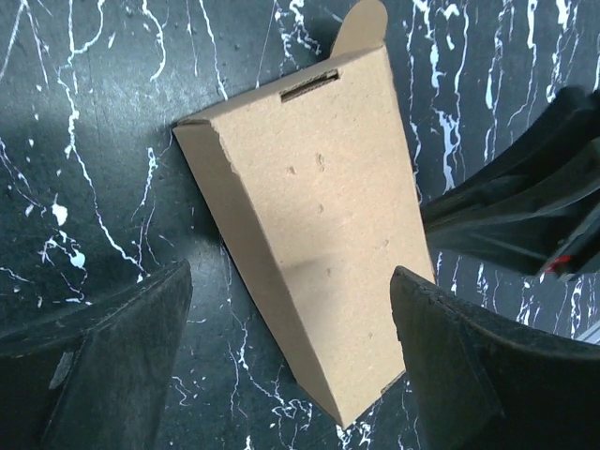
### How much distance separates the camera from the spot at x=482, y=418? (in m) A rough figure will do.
0.08

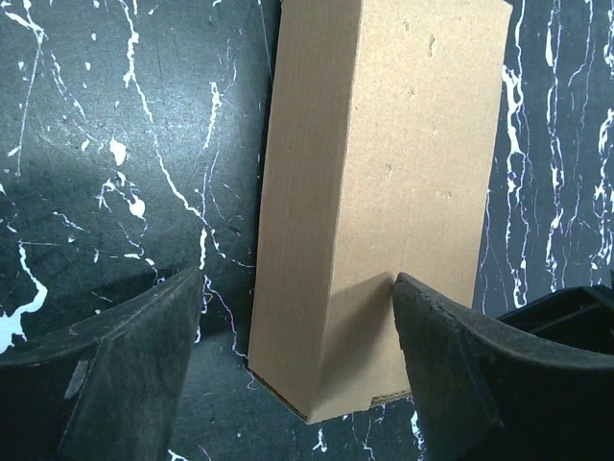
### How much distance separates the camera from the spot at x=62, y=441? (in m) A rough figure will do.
0.07

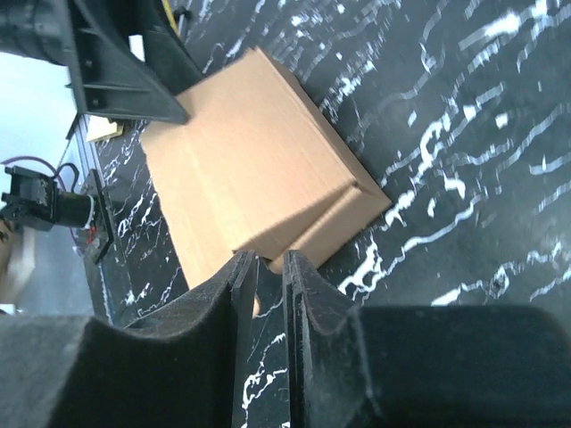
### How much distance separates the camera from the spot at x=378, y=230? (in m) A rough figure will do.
0.26

